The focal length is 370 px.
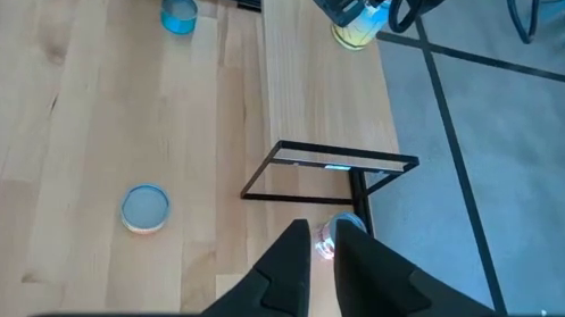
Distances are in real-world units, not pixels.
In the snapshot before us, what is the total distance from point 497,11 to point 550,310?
2.29 m

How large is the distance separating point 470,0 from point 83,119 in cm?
318.1

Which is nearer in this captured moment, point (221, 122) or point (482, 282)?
point (221, 122)

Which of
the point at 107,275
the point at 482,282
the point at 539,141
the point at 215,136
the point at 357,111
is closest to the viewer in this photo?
the point at 107,275

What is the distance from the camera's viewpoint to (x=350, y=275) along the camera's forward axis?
0.08m

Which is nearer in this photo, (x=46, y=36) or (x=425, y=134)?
(x=46, y=36)

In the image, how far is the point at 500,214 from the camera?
6.665 ft

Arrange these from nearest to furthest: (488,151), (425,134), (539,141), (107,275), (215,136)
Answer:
(107,275), (215,136), (425,134), (488,151), (539,141)

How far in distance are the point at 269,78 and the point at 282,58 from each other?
0.04 meters

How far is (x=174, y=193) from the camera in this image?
1.772 feet

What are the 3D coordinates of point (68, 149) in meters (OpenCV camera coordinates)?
(-0.304, -0.013, 0.511)

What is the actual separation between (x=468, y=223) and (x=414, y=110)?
68.7cm

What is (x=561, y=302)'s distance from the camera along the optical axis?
192.4 centimetres

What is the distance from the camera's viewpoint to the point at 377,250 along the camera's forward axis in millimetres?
80

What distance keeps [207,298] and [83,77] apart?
385 millimetres

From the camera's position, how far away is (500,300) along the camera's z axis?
5.836 ft

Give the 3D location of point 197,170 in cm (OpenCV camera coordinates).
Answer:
(-13.3, 2.0, 56.7)

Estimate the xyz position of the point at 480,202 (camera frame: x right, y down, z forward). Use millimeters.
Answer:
(1091, 245, 2009)

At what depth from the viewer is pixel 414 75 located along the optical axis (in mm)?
2256

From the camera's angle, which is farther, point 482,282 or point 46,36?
point 482,282

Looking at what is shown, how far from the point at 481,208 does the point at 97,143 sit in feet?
6.63

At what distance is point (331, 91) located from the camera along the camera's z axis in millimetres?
534

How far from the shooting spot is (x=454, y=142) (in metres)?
2.14
